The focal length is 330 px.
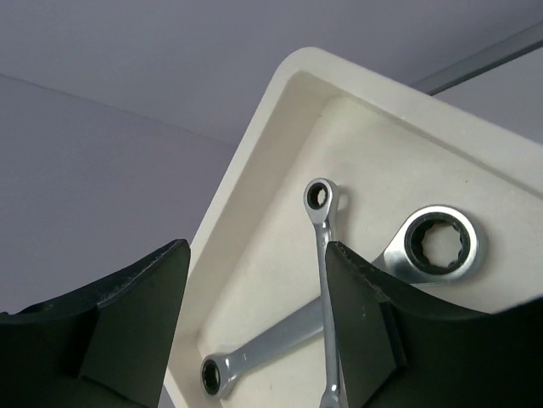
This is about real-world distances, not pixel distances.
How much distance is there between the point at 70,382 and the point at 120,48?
1.244 ft

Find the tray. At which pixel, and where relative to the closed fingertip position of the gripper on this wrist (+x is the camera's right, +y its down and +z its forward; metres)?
(280,110), offset (0.013, -0.078, 0.056)

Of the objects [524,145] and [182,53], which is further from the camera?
[182,53]

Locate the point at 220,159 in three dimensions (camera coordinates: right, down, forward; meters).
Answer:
(-0.085, -0.090, 0.592)

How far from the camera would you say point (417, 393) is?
0.208ft

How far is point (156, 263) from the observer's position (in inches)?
4.35

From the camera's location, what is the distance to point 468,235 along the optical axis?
13.7 cm

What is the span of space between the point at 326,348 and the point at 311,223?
0.07m

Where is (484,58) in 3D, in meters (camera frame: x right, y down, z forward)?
(0.243, -0.169, 0.367)

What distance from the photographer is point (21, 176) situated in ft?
1.28

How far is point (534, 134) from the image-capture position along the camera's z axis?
0.32m

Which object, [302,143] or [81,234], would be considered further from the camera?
[81,234]

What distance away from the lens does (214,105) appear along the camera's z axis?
0.47 meters

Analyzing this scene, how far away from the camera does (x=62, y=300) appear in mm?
79

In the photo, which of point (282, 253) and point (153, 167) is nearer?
point (282, 253)

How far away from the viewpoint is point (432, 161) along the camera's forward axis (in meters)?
0.16

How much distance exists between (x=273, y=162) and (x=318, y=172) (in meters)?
0.03
